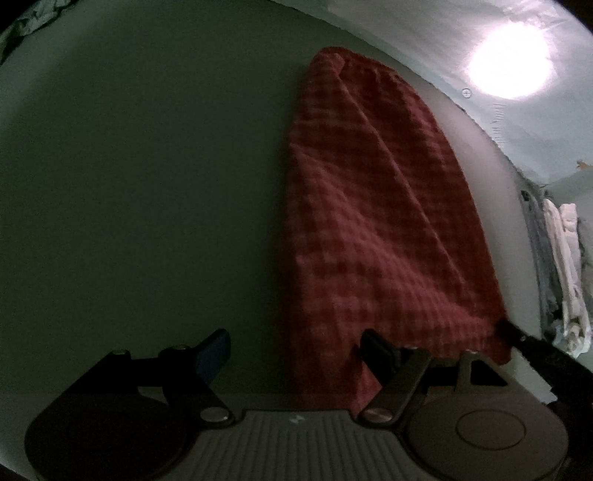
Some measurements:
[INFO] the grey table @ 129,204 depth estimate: 17.1 cm
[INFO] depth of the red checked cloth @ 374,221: 20.6 cm
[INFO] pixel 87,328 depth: 14.1 cm
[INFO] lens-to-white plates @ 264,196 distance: can't see any white plates
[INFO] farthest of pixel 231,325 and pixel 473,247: pixel 473,247
